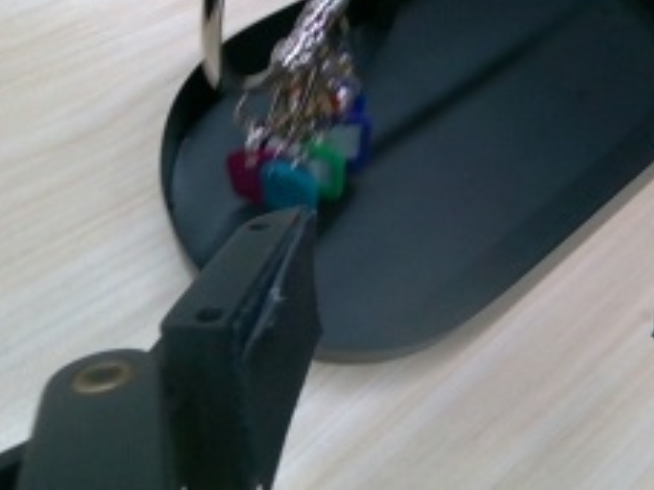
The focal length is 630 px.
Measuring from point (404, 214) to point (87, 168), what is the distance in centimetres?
13.1

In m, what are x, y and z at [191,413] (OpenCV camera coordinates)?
(-0.015, 0.019, 0.075)

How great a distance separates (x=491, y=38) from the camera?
31.5 centimetres

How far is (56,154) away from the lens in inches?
10.64

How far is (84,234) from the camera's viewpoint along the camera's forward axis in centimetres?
26.0

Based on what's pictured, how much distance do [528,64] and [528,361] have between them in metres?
0.155

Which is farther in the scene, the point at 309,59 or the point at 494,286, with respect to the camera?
the point at 494,286

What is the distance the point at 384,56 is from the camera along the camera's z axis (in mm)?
303

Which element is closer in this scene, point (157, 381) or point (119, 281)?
point (157, 381)

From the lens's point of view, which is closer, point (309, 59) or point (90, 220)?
point (309, 59)

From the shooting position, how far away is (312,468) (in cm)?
23.7

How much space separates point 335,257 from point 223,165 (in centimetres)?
6.2

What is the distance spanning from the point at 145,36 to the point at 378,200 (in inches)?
5.11

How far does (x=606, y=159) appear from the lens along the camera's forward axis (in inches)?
11.71

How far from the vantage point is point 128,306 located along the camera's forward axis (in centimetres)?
25.1

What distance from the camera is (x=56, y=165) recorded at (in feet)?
0.880

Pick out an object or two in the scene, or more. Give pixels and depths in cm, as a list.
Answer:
- tags (301, 159): 22.9 cm

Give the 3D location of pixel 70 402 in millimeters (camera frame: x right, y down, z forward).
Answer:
(-26, 16, 70)
